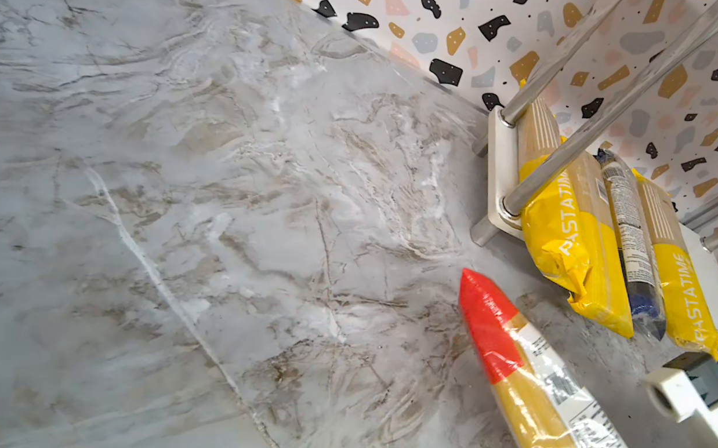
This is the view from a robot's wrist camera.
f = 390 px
Estimate the distance that separates the surface at (359, 347) and the surface at (17, 0). I need it in meters. Reply in plain English.
Straight line: 0.408 metres.

The surface at (514, 133): less than 0.8 metres from camera?
yes

For this image, is the camera closer to the surface at (205, 57) or not, when compared with the surface at (202, 312)?
no

When you look at this picture and think about how far things are from the camera, which would you say is nearer, the surface at (60, 387) or the surface at (17, 0)? Reply in plain English.
Should be the surface at (60, 387).

What's the distance to the surface at (359, 347) from the camera position? I need it in meters. Reply in plain English.
It's roughly 0.351 metres from the lens.

how far apart the surface at (652, 21) and the surface at (205, 57)
I need it in meters. Reply in plain English.
It comes to 0.607 metres.

Calculate the distance from the surface at (514, 133) to the surface at (202, 312). I need it in meters. Reply in plain English.
About 0.424 metres.

